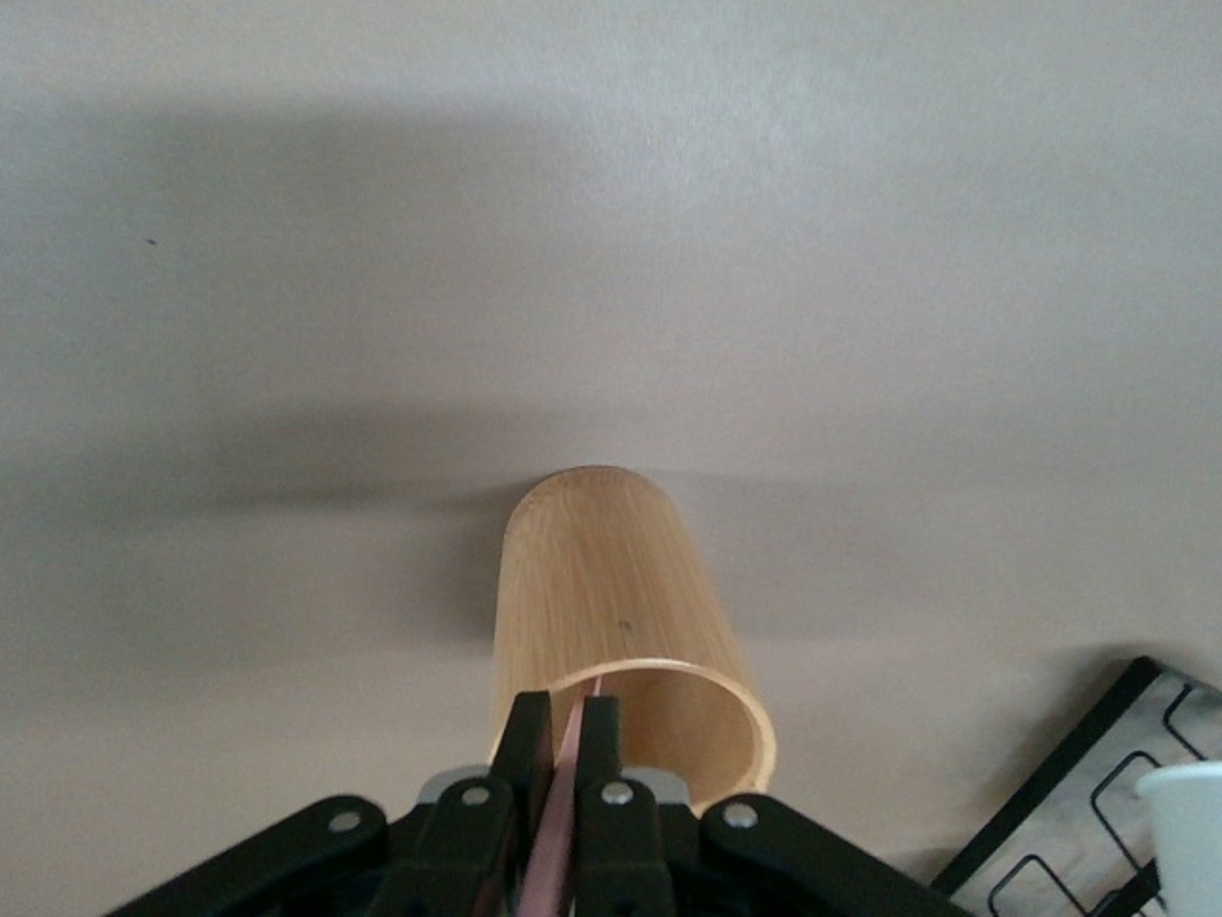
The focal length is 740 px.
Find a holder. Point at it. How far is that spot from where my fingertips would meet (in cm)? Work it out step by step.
Where the fingertips would meet: pixel (567, 730), depth ≈ 16.4 cm
Holder: pixel (611, 591), depth ≈ 22.5 cm
Forward = object depth - fingertip depth = 22.5 - 16.4 = 6.1 cm
Right of the fingertips ≈ 1.0 cm
Down from the fingertips ≈ -2.0 cm
Straight-line distance = sqrt(forward^2 + right^2 + down^2) = sqrt(6.1^2 + 1.0^2 + (-2.0)^2) = 6.5 cm
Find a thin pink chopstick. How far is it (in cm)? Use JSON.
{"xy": [558, 845], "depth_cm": 12.3}
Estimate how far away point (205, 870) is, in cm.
9.8
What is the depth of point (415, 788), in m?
0.366
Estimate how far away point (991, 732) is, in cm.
39.3
